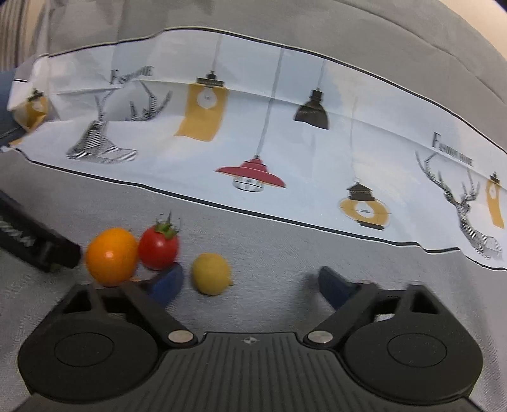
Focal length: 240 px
[request] Should a planner that only sees the right half of the picture be able to grasp the glossy bright-orange oval fruit at pixel column 112, row 257?
[reply] No
[request] Mirror the photo across its vertical centre line. From the glossy bright-orange oval fruit at pixel column 112, row 257, which way is the pale yellow lemon-shaped fruit at pixel column 211, row 274 now, right or left?
[reply] Left
